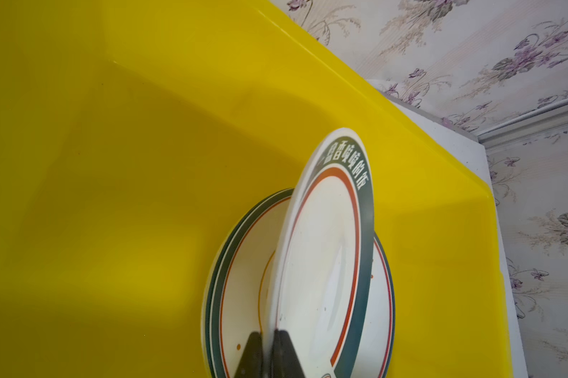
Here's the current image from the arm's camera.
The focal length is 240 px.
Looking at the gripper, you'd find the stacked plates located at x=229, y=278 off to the left in this shot.
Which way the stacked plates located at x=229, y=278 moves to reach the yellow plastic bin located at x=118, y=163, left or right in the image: left.
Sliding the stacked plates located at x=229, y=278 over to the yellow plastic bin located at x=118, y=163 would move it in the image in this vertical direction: up.
